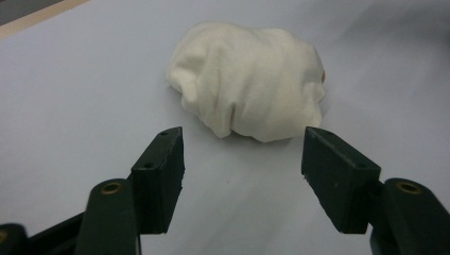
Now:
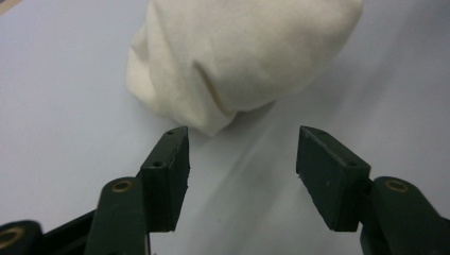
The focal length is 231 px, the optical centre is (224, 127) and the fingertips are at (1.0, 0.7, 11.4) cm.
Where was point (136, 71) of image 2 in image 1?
[178, 73]
